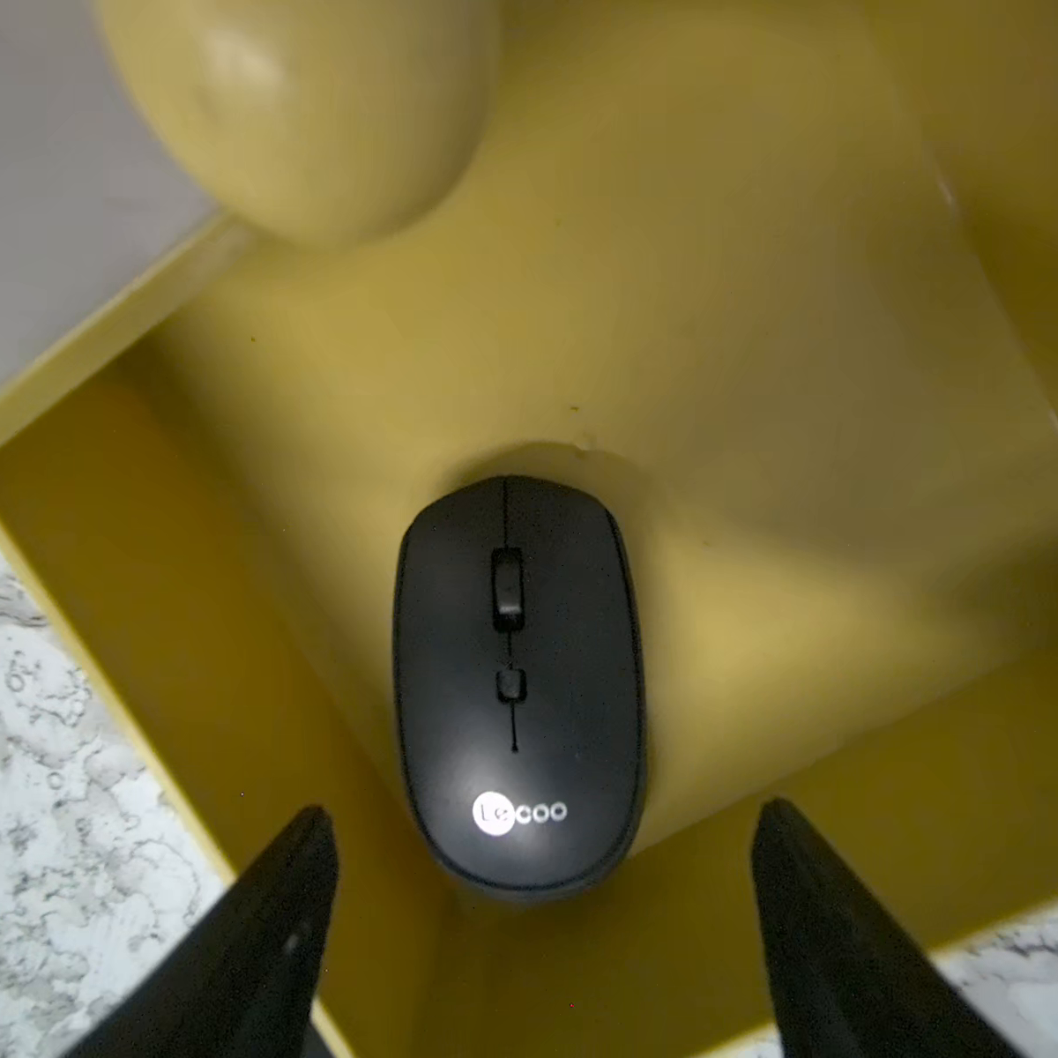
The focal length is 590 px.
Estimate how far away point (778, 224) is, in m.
0.141
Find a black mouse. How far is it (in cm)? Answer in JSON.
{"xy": [516, 648], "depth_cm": 13.1}
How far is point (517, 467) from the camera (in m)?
0.152
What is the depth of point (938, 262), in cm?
13.9
